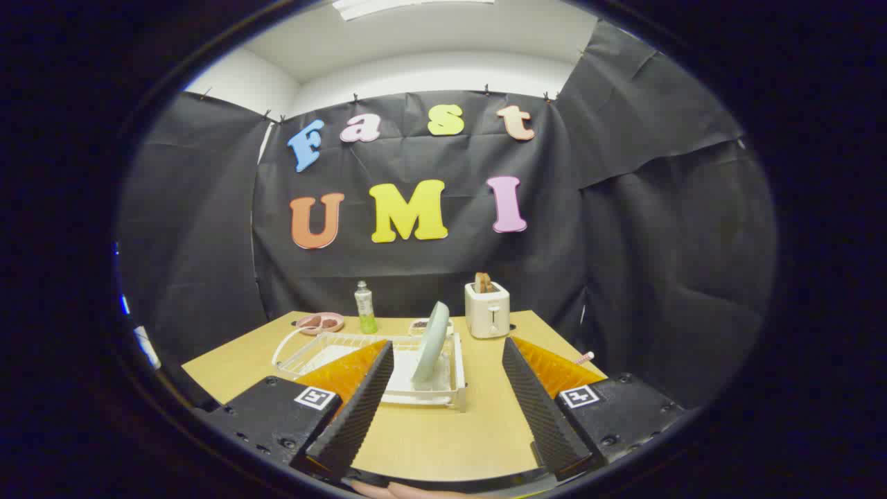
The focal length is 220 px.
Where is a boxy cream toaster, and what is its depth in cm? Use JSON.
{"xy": [487, 310], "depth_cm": 64.6}
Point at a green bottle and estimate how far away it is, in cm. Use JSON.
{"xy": [364, 308], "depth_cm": 72.1}
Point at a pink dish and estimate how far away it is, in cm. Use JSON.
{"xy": [320, 322], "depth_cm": 75.7}
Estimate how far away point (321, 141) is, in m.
0.922
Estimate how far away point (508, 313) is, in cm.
65.3
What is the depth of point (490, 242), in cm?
99.8
